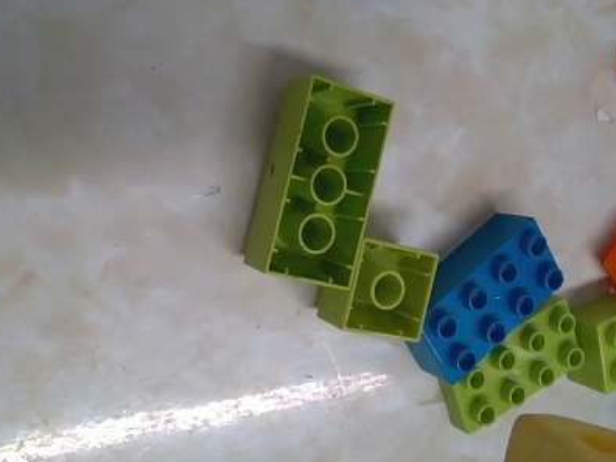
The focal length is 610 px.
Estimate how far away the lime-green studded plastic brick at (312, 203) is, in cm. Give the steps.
Real span ≈ 6.3 cm
Endpoints: (296, 277), (340, 85)
Span in pixels = sqrt((340 - 296)^2 + (277 - 85)^2) = 197 px
Depth = focal length * real span / span in pixels = 610 * 6.3 / 197 = 19.5 cm
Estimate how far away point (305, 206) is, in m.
0.198
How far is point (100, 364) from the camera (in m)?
0.197
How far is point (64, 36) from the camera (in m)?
0.185
